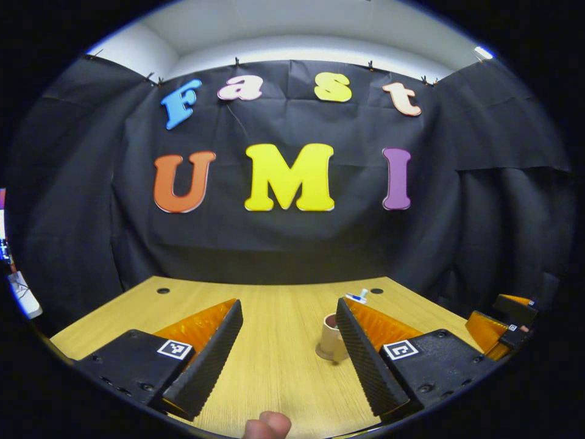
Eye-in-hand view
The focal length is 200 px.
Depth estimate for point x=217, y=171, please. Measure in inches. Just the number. 19.5
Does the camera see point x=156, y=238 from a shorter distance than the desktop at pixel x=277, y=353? No
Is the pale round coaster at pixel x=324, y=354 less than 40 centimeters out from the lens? Yes
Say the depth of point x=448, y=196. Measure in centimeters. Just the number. 51.4
